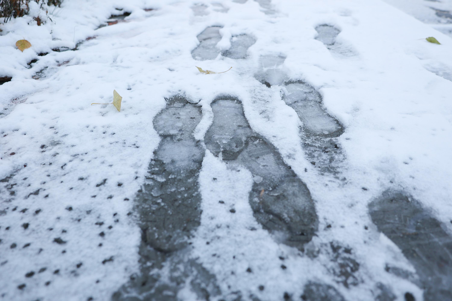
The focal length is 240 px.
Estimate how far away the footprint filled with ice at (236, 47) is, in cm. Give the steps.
Endpoints: (246, 34), (231, 58)
Physical size: about 30.2 cm
Size in pixels = sqrt((246 - 231)^2 + (58 - 34)^2) = 28 px
Distance from the camera = focal length * physical size / size in pixels = 240 * 30.2 / 28 = 258.9 cm
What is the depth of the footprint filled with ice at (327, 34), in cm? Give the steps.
Endpoints: (315, 28), (335, 38)
Physical size: about 26.2 cm
Size in pixels = sqrt((335 - 315)^2 + (38 - 28)^2) = 22 px
Distance from the camera = focal length * physical size / size in pixels = 240 * 26.2 / 22 = 285.8 cm
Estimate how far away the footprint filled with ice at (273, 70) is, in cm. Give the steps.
Endpoints: (254, 75), (286, 75)
Physical size: about 29.1 cm
Size in pixels = 286 - 254 = 32 px
Distance from the camera = focal length * physical size / size in pixels = 240 * 29.1 / 32 = 218.2 cm
